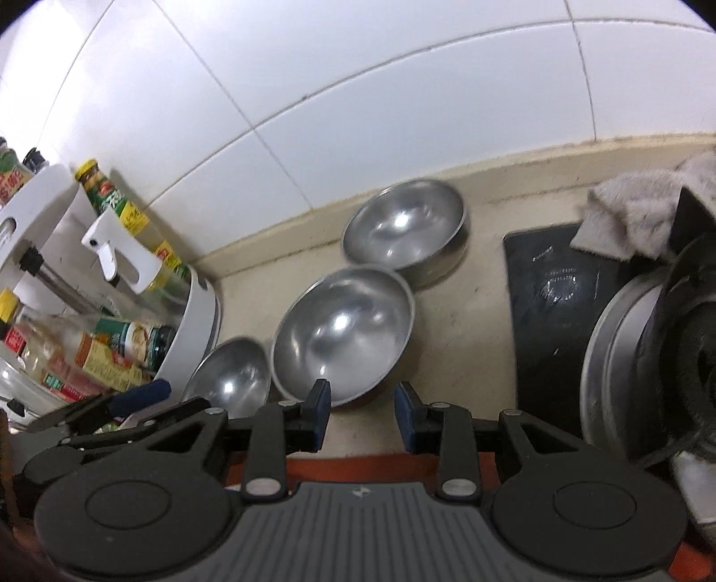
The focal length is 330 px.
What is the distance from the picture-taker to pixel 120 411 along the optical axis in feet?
0.65

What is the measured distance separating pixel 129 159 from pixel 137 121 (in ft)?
0.23

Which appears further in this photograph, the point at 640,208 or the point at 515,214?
the point at 515,214

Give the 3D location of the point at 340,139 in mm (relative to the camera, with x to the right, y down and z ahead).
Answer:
(-20, -169, 305)

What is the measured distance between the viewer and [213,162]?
34.4 centimetres

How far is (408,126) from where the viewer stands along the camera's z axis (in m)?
0.28

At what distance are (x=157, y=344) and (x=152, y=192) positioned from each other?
22.1cm

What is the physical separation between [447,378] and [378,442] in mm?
68

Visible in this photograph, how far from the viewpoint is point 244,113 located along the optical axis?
29.0 cm

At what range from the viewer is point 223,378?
29.8 cm

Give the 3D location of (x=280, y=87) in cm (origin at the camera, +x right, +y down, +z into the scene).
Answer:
(-7.6, -21.1, 26.2)

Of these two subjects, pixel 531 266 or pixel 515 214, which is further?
pixel 515 214

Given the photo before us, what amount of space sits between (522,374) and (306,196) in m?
0.30

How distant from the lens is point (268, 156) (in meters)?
0.33

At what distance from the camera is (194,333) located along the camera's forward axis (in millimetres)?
365

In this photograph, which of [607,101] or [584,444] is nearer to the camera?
[584,444]

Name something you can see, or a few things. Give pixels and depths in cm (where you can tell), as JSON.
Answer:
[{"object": "steel pan", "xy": [627, 367], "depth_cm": 15.5}, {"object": "grey rag", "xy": [645, 215]}]

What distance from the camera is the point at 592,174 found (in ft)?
0.82
